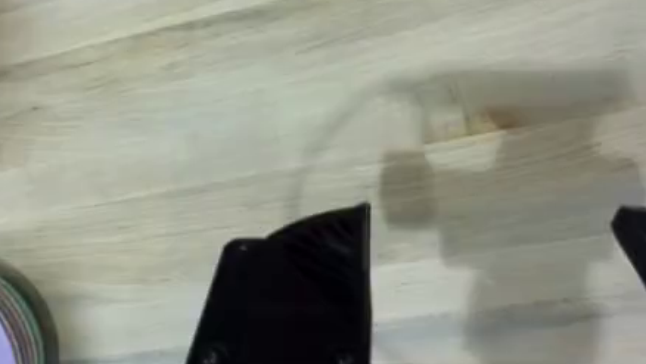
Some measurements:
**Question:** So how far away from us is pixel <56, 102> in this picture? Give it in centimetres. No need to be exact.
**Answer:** Roughly 51 centimetres from the viewpoint.

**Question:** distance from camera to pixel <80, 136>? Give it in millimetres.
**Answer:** Approximately 504 millimetres.

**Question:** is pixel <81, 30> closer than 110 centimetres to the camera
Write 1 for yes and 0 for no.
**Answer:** 1

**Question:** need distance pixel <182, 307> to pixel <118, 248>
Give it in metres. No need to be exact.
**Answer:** Best guess: 0.08 metres.

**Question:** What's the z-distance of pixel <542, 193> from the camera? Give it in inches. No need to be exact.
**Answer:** That's 16 inches.

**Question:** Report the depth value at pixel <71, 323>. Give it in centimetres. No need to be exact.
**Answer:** Looks like 52 centimetres.

